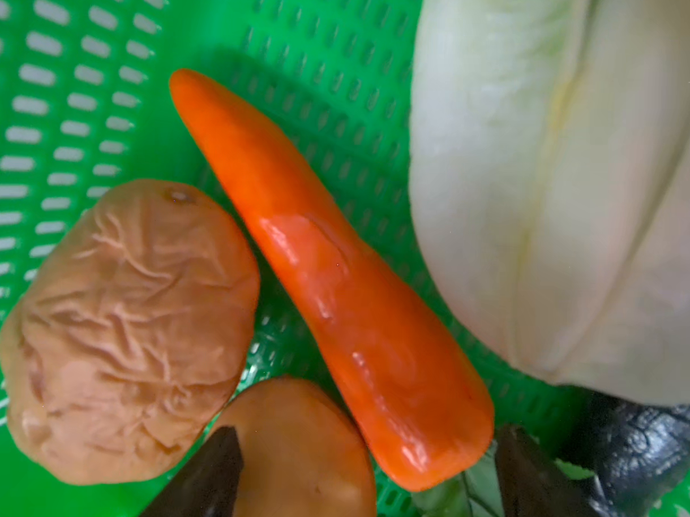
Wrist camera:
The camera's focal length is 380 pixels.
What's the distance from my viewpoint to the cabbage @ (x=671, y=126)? ~47 millimeters
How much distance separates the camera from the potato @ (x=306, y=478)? ~103 millimeters
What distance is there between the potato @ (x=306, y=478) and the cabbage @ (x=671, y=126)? ~104 millimeters
